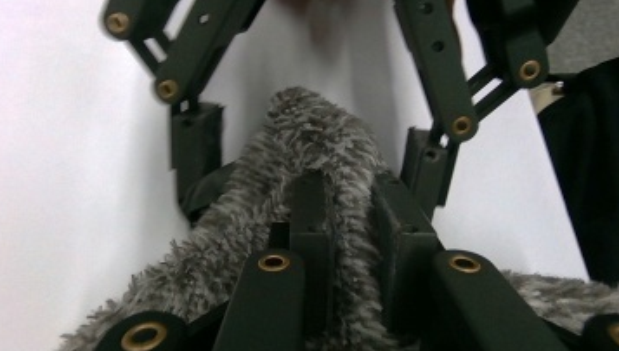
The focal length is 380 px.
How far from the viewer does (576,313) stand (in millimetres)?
68

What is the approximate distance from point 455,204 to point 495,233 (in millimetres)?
19

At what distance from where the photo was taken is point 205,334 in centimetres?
6.3

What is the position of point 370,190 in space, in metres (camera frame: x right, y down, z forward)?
(0.014, 0.003, 0.088)

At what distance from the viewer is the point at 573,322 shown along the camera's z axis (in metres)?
0.067

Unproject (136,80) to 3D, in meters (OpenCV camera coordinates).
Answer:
(-0.079, -0.043, 0.171)

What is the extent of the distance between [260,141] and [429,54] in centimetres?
5.3

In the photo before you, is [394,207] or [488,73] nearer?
[394,207]

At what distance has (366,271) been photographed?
0.262ft

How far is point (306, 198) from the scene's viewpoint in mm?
83

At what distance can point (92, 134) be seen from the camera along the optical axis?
162 mm

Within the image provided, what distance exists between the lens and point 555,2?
34.3cm

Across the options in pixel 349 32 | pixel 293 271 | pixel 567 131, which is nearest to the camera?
pixel 293 271

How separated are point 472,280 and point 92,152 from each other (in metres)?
0.156

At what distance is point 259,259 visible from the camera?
6.9 cm

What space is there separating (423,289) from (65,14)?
20.5 cm

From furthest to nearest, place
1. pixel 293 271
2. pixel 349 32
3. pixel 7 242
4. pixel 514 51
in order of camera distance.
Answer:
1. pixel 349 32
2. pixel 7 242
3. pixel 514 51
4. pixel 293 271

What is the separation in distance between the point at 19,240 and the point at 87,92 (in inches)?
2.68

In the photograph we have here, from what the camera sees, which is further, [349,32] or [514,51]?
[349,32]

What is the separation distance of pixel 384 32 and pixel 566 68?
98.9cm

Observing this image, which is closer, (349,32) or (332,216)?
(332,216)

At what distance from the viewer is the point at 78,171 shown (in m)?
0.156

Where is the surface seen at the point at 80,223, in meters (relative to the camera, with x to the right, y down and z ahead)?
(-0.091, 0.019, 0.149)
